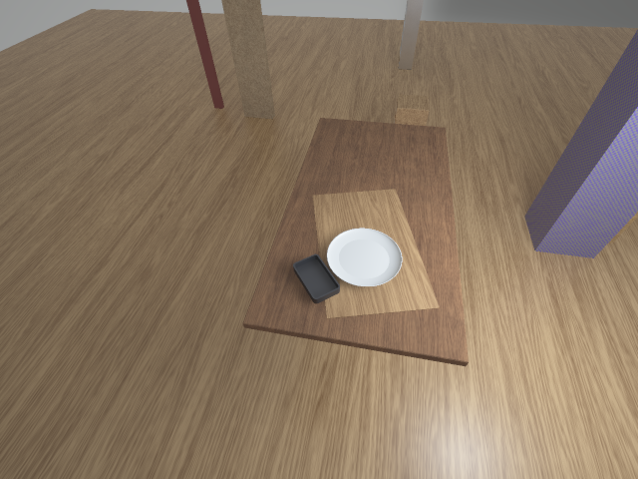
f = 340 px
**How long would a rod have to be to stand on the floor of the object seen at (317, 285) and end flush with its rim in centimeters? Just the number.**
1.9

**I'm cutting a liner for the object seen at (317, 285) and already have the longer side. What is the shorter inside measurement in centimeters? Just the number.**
7.5

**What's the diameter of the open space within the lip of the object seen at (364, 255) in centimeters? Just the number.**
21.9

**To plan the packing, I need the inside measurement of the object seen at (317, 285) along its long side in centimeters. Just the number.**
13.2

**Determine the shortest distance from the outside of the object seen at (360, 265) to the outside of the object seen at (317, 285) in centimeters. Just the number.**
1.0

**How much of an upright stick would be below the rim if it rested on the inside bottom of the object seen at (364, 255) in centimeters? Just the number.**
1.4

